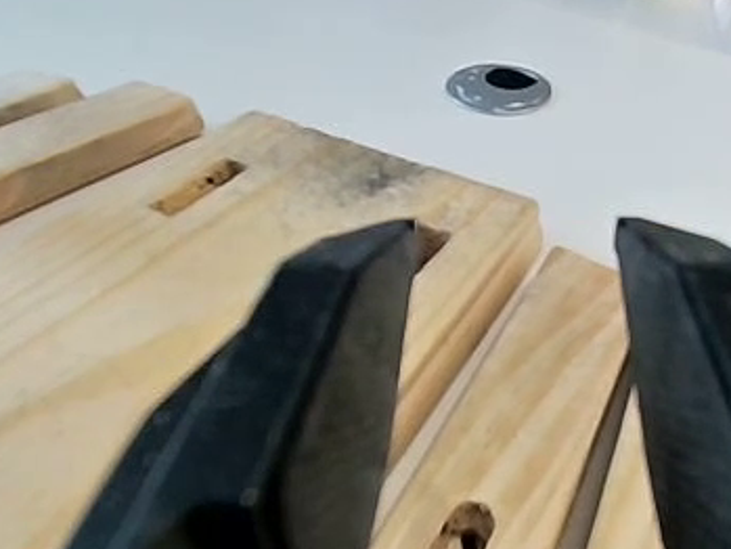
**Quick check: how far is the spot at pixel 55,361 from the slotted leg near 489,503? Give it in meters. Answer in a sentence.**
Measured point to point, the spot at pixel 55,361 and the slotted leg near 489,503 are 0.114 m apart.

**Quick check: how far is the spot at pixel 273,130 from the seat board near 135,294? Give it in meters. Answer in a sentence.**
Measured point to point, the spot at pixel 273,130 and the seat board near 135,294 are 0.093 m apart.

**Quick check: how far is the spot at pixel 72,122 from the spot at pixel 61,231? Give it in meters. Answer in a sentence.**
Measured point to point, the spot at pixel 72,122 and the spot at pixel 61,231 are 0.078 m apart.

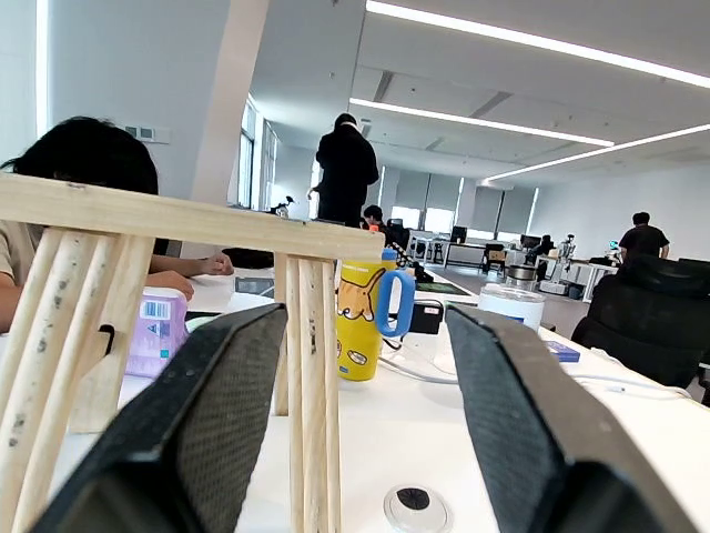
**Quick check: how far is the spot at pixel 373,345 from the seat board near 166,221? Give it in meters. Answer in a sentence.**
Measured point to point, the spot at pixel 373,345 and the seat board near 166,221 are 0.375 m apart.

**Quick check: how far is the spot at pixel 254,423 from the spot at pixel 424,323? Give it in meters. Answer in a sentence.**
Measured point to point, the spot at pixel 254,423 and the spot at pixel 424,323 are 0.726 m apart.

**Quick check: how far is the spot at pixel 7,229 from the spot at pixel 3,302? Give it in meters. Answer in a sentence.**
Measured point to point, the spot at pixel 7,229 and the spot at pixel 3,302 are 0.172 m apart.

